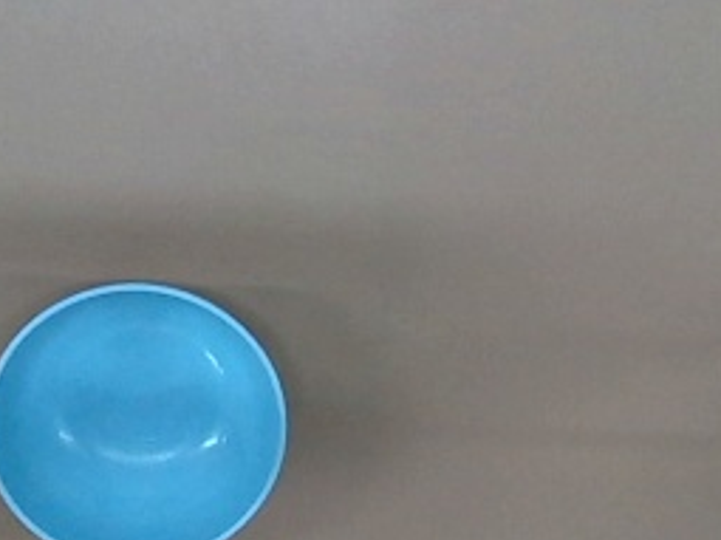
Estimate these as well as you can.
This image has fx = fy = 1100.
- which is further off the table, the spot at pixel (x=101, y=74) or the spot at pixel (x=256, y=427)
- The spot at pixel (x=256, y=427).
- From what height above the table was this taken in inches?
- 20.3 inches.
